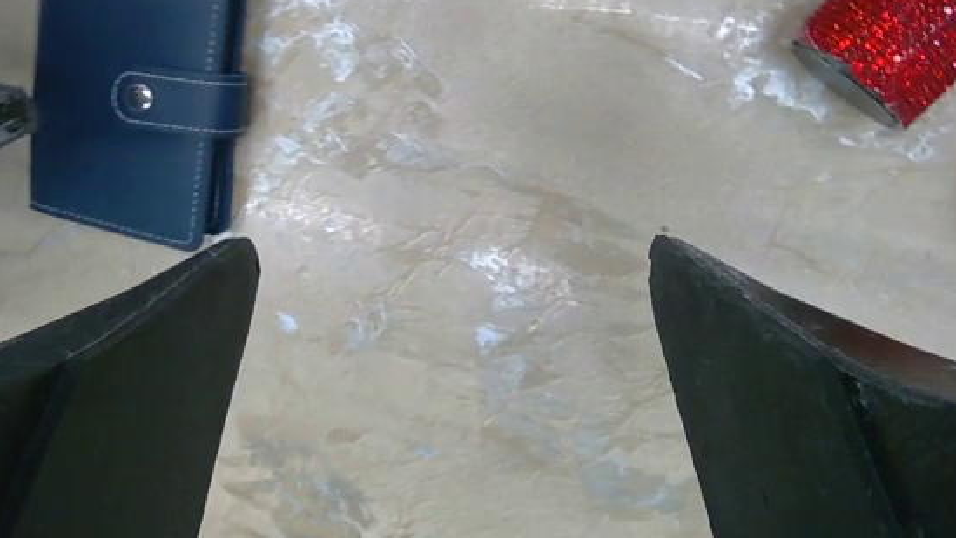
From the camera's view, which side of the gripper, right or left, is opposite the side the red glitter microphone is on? left
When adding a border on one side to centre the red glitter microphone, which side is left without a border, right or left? left
